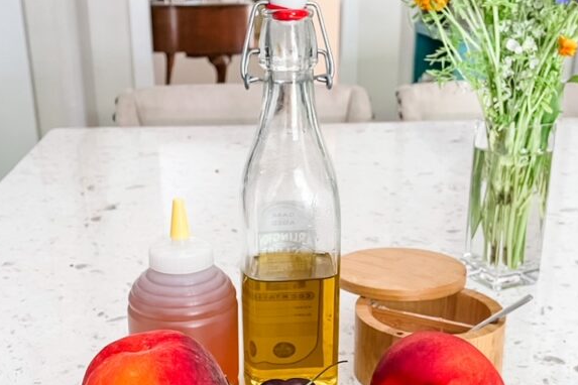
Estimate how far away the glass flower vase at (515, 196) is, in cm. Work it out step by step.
Edges: (484, 123), (470, 276)
Physical span parallel to the image plane ≈ 18.7 cm
Span in pixels = √((484 − 470)² + (276 − 123)²) = 154 px
Focal length ≈ 760 px
Distance = focal length × physical span / span in pixels = 760 × 18.7 / 154 = 92.3 cm
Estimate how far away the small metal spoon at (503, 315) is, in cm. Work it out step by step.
Edges: (472, 333), (532, 294)
Physical span parallel to the image plane ≈ 6.0 cm
Span in pixels = √((532 − 472)² + (333 − 294)²) = 72 px
Distance = focal length × physical span / span in pixels = 760 × 6.0 / 72 = 63.3 cm
